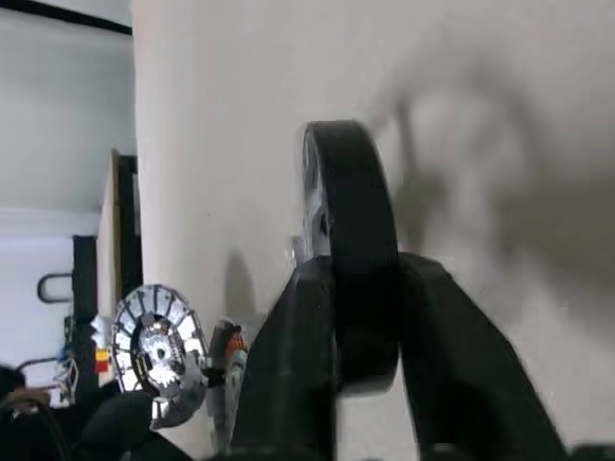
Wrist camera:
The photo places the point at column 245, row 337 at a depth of 0.217 metres.
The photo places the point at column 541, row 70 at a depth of 0.106 metres.
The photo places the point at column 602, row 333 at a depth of 0.095 metres.
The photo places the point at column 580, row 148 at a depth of 0.098 metres.
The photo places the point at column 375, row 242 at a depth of 0.088 metres.
